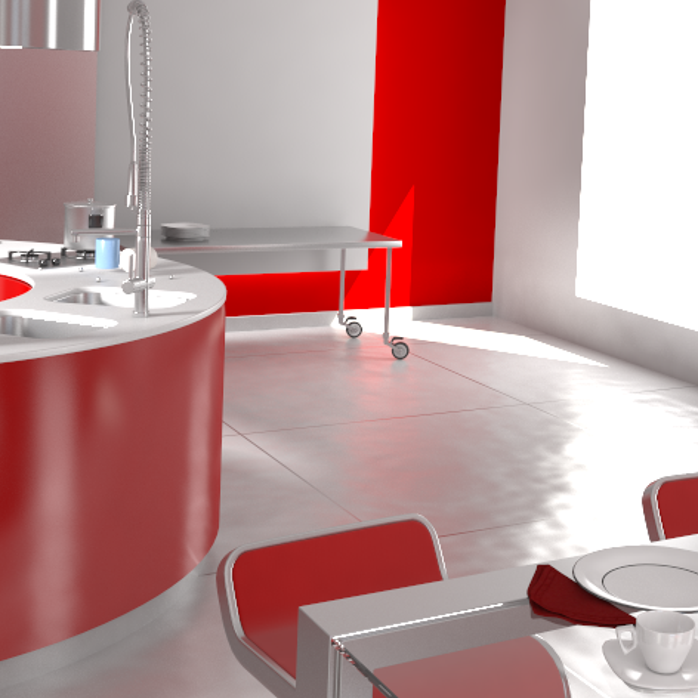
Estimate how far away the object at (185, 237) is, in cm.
707.8
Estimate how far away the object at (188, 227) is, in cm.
707.4
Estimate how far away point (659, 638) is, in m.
1.351
